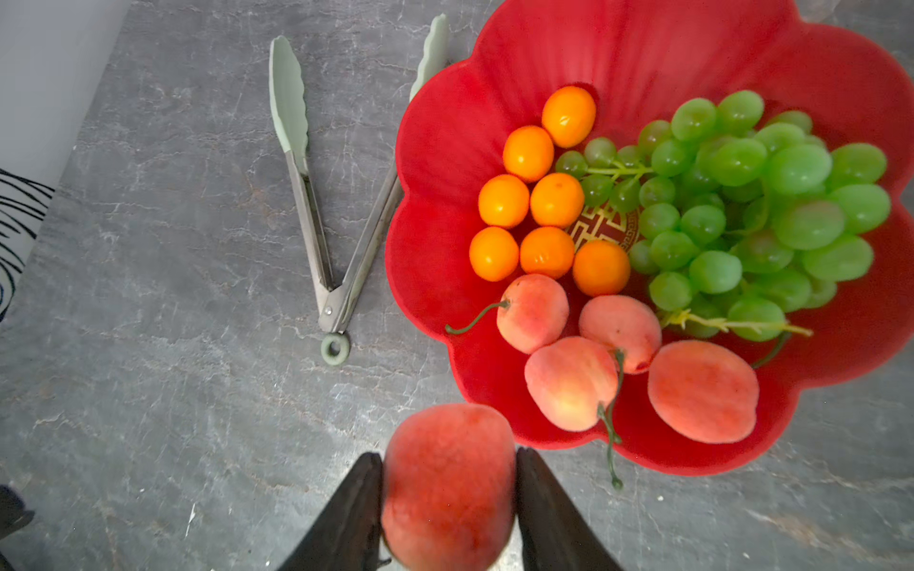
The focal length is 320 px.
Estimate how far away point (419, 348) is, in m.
0.237
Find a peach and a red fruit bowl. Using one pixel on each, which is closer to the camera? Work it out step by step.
Peach: pixel (449, 457), depth ~ 8.2 cm
Red fruit bowl: pixel (652, 54), depth ~ 19.1 cm
Comparison: 8.2 < 19.1
Closer: peach
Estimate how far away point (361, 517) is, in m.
0.072
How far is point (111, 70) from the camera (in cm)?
35.7
